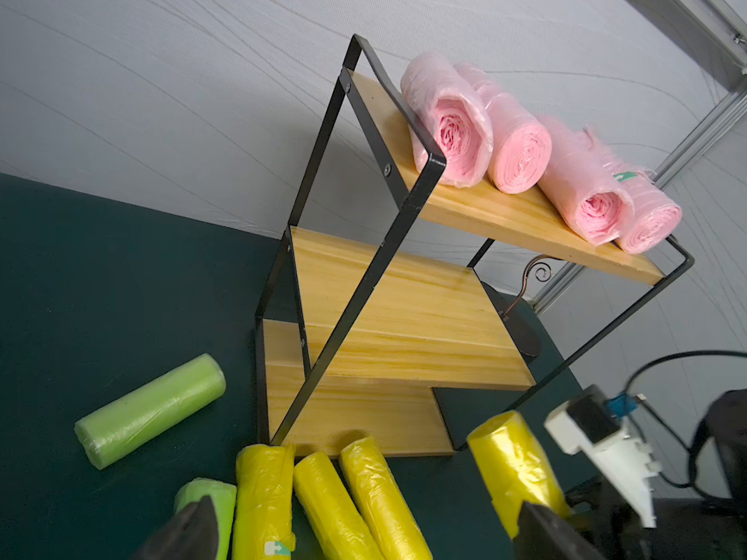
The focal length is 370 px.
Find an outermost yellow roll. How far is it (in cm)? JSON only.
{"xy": [368, 474], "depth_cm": 41.6}
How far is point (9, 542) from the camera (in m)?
0.302
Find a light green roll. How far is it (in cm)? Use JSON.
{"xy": [128, 421], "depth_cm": 35.8}
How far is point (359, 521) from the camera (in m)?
0.380
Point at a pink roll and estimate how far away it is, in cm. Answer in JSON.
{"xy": [442, 97], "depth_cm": 21.7}
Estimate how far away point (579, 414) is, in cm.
27.3
